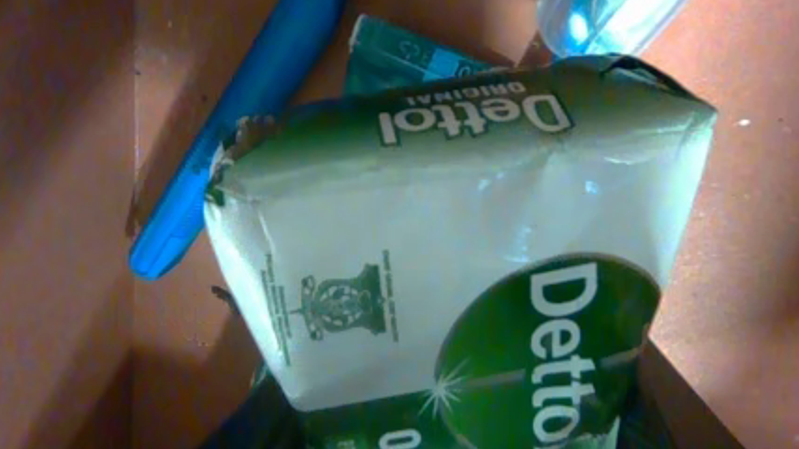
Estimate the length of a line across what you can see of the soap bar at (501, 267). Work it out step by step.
Actual span ≈ 4.6 cm
Endpoints: (221, 267), (670, 267)
Apparent span = 670 - 221 = 449 px
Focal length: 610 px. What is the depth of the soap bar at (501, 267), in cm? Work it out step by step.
Distance = focal length × actual span / apparent span = 610 × 4.6 / 449 = 6.2 cm
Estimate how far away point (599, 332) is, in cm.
6.5
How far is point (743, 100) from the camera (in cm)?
11.7
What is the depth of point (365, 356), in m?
0.062
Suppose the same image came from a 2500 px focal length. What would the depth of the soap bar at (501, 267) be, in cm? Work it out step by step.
Distance = focal length × actual span / apparent span = 2500 × 4.6 / 449 = 25.6 cm
